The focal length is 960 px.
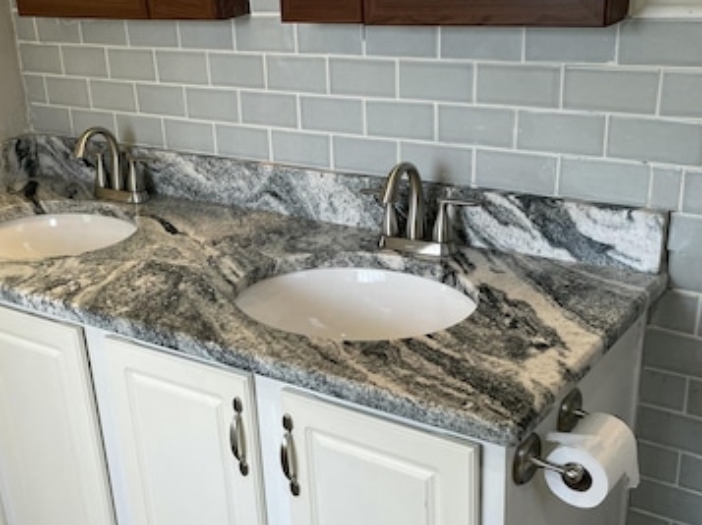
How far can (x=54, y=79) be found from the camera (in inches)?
88.6

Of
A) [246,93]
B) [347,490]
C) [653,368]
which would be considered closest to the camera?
[347,490]

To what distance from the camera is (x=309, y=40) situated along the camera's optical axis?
1.82 m

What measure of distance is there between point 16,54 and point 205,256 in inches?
35.3

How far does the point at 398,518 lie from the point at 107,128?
4.07 feet

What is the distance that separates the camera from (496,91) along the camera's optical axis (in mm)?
1643

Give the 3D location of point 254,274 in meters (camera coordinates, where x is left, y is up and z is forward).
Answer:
(0.17, -0.02, 1.70)

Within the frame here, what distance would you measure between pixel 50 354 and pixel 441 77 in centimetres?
86

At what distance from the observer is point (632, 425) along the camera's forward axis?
5.51 feet

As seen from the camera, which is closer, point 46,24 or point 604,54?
point 604,54

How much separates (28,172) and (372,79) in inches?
40.2

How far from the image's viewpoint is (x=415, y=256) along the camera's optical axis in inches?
67.2

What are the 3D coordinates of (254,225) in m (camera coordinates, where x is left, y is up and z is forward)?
(0.19, 0.07, 1.92)

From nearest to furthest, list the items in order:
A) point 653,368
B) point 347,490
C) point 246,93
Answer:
1. point 347,490
2. point 653,368
3. point 246,93

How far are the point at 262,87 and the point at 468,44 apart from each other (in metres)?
0.46

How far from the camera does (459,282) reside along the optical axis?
5.31 feet

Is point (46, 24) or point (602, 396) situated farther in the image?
point (46, 24)

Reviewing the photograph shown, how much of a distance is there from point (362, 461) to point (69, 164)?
1.28 m

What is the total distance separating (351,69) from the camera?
1.79 meters

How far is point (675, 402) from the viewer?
1.65 m

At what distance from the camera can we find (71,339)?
5.44 ft

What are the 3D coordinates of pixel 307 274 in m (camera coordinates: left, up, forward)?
(0.08, -0.02, 1.75)

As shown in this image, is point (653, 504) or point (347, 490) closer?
point (347, 490)
